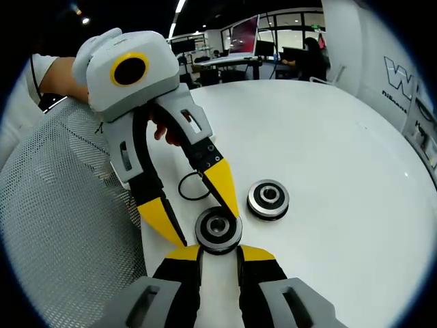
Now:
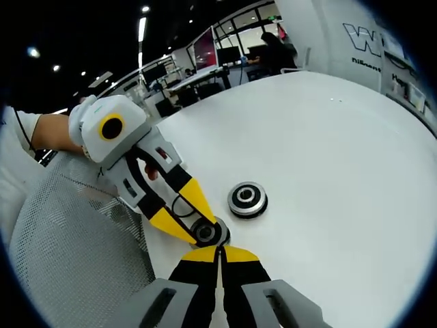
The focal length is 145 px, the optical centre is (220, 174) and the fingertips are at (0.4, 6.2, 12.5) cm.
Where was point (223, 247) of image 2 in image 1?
[240, 246]
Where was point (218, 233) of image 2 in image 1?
[232, 230]
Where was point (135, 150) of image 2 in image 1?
[151, 107]
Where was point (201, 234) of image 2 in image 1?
[213, 225]
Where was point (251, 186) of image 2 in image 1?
[277, 187]
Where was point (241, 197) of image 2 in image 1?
[264, 196]
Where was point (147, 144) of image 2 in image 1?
[171, 103]
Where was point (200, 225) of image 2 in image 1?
[212, 215]
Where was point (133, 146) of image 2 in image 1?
[150, 101]
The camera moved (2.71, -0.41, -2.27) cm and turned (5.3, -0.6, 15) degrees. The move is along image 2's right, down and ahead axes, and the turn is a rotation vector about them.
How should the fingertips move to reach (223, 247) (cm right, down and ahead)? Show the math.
Same point in image 1: (240, 246)
Lens distortion: too large to triangulate
Depth: about 10.2 cm
Right of the camera: about 0.3 cm
Down from the camera: about 5.6 cm
Offset = (right, down, depth) - fingertips = (0.3, 5.6, 10.2) - (0.4, 6.2, 12.5) = (-0.1, -0.6, -2.3) cm
Between the fingers? yes
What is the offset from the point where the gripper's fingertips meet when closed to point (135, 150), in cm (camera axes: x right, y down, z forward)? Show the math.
Same point in image 1: (151, 107)
Lens distortion: too large to triangulate
Depth: about 15.2 cm
Right of the camera: about -10.3 cm
Down from the camera: about -2.9 cm
Offset = (right, down, depth) - fingertips = (-10.3, -2.9, 15.2) - (0.4, 6.2, 12.5) = (-10.7, -9.1, 2.7) cm
Between the fingers? no
